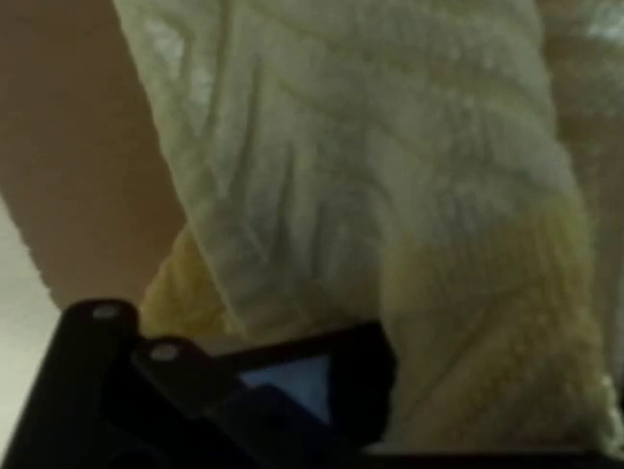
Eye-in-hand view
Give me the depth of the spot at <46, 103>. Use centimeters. around 22.0 cm
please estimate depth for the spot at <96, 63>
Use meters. around 0.213 m
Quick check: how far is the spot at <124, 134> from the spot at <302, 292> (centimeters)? around 12.3 cm
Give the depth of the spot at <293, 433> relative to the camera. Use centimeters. around 8.9 cm
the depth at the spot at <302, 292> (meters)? around 0.138 m
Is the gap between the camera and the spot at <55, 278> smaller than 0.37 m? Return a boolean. true
